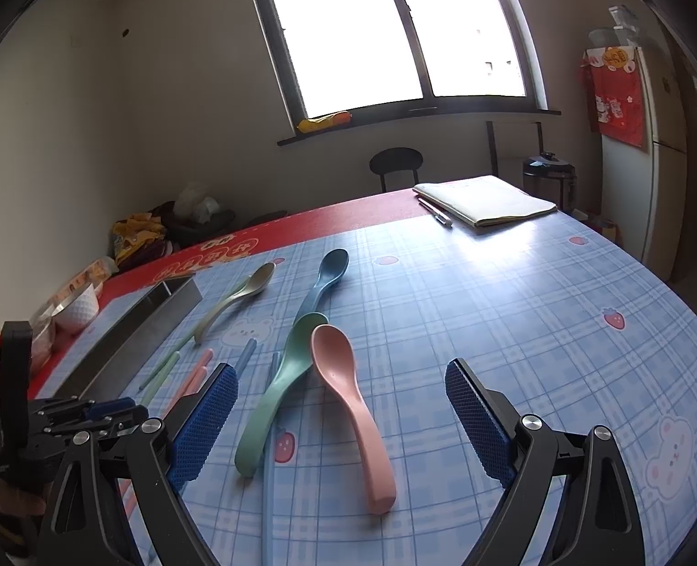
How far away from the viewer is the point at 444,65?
1.116m

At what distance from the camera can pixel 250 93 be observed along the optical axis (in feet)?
3.500

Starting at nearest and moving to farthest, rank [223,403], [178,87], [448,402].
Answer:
[223,403]
[448,402]
[178,87]

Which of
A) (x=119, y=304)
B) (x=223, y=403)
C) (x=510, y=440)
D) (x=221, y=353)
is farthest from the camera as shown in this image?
(x=119, y=304)

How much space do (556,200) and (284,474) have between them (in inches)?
51.73

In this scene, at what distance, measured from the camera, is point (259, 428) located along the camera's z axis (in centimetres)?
15.8

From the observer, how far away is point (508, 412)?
0.071 meters

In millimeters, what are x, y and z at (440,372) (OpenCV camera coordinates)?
(67, 63, 188)

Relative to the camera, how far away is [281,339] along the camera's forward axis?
0.263m

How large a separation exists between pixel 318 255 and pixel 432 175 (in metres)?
1.095

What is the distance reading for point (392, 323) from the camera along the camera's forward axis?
247 millimetres

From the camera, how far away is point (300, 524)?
112 millimetres

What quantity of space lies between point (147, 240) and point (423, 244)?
3.279ft

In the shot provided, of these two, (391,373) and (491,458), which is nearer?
(491,458)

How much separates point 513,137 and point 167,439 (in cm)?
165.5

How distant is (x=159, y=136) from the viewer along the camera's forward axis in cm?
109.9

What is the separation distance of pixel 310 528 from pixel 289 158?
4.467 ft

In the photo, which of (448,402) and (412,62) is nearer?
(448,402)

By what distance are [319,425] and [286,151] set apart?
4.249 feet

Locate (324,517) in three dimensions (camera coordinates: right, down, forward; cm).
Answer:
(-1.2, 12.8, 11.5)

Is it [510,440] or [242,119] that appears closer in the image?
[510,440]

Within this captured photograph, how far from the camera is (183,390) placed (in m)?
0.220

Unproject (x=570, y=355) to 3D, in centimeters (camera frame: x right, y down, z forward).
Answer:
(16.8, 5.3, 15.9)
